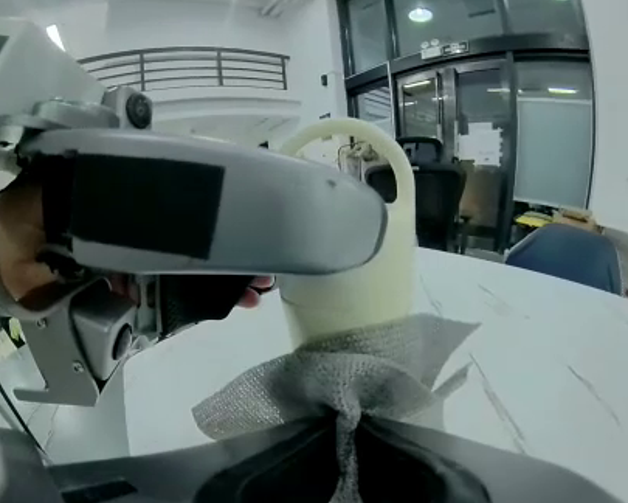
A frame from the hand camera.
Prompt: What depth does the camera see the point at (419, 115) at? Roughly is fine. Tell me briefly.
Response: Estimated at 299 cm.

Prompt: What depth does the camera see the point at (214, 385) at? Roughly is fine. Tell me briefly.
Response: Estimated at 24 cm.

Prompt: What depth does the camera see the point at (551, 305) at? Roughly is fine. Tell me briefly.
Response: Estimated at 26 cm.

